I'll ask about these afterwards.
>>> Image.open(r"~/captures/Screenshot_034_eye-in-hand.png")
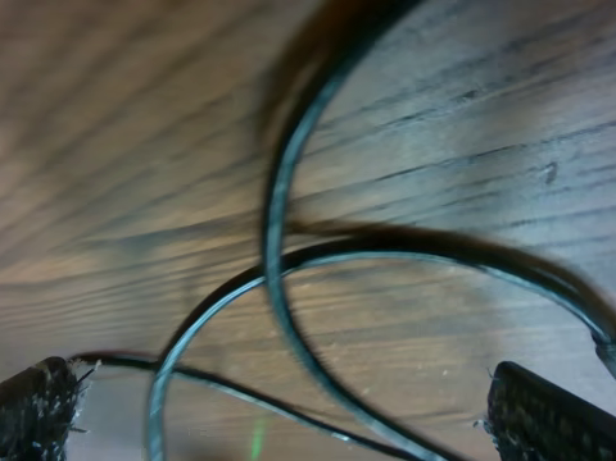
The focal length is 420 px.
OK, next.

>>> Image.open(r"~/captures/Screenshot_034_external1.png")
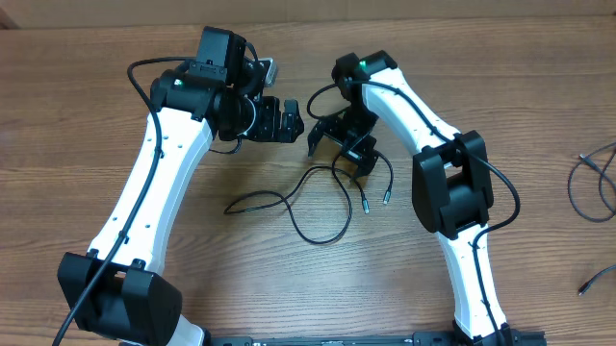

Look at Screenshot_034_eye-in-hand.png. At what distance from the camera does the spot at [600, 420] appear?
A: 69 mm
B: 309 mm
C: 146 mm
A: 69 mm
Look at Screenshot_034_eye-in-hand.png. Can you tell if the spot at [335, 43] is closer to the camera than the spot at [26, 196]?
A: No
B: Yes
B: Yes
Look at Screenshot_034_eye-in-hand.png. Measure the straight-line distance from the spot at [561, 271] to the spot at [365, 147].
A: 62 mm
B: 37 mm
A: 62 mm
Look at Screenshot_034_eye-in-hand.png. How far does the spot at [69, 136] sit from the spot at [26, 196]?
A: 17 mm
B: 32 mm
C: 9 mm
B: 32 mm
